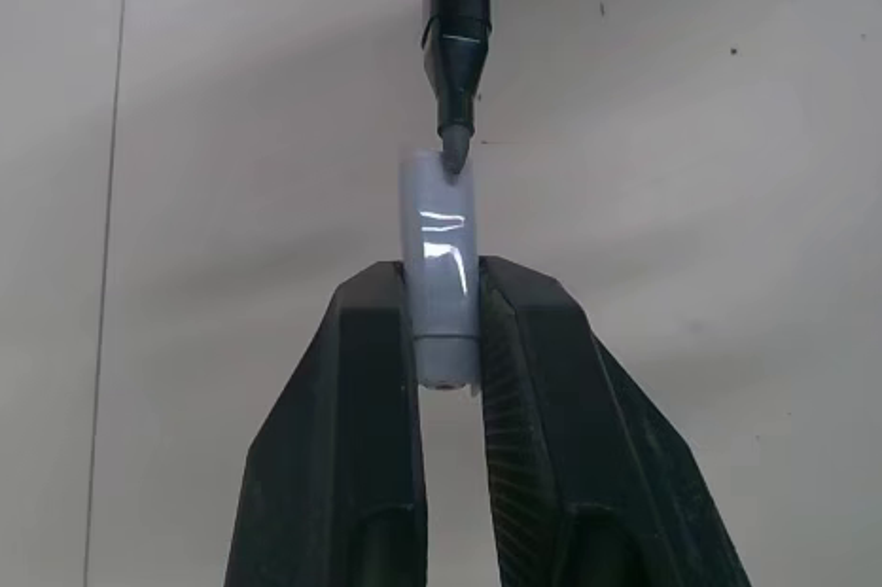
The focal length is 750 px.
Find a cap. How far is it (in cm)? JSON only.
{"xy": [440, 266], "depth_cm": 9.4}
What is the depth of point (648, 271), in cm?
19.8
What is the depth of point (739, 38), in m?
0.222
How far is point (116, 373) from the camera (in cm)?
23.5
